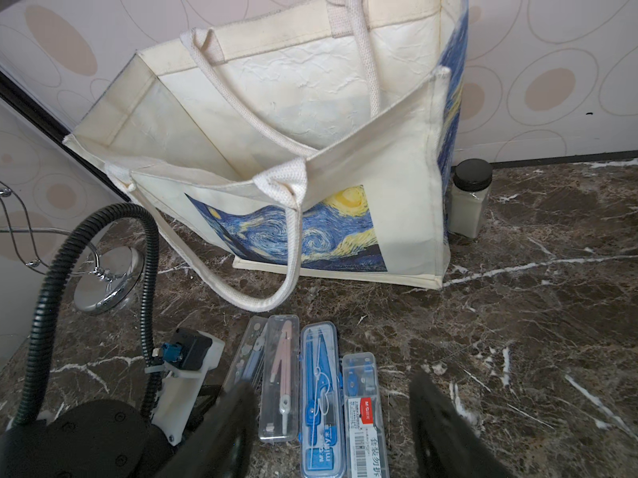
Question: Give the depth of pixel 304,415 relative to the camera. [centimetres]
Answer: The photo places pixel 304,415 at a depth of 31.9 centimeters.

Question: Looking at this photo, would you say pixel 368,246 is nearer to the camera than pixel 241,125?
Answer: yes

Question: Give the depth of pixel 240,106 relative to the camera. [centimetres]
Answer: The distance from the camera to pixel 240,106 is 32.2 centimeters.

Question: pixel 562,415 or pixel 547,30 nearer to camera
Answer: Between pixel 547,30 and pixel 562,415, the nearer to the camera turns out to be pixel 562,415.

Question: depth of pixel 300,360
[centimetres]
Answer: Pixel 300,360 is at a depth of 36.0 centimeters.

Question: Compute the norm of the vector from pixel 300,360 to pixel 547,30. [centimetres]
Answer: The direct distance between pixel 300,360 and pixel 547,30 works out to 50.7 centimeters.

